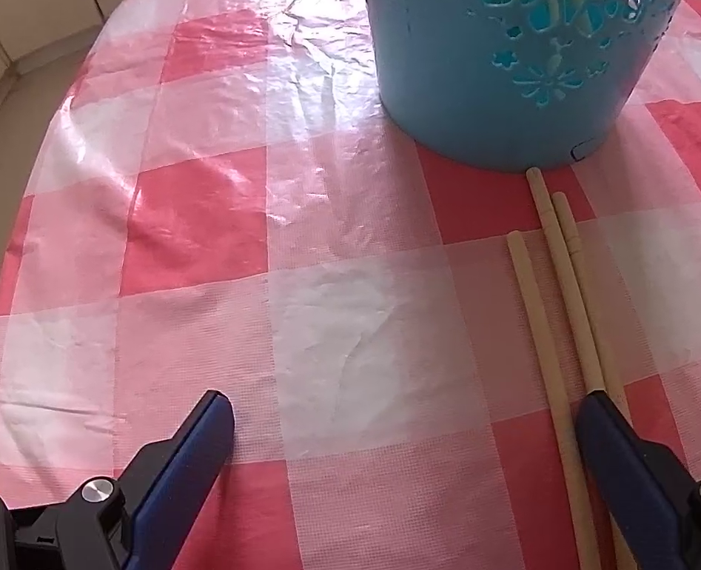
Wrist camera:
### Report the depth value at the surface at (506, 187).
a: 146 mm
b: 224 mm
a

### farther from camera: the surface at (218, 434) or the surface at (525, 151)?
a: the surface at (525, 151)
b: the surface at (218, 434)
a

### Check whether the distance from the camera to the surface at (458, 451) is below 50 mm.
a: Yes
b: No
b

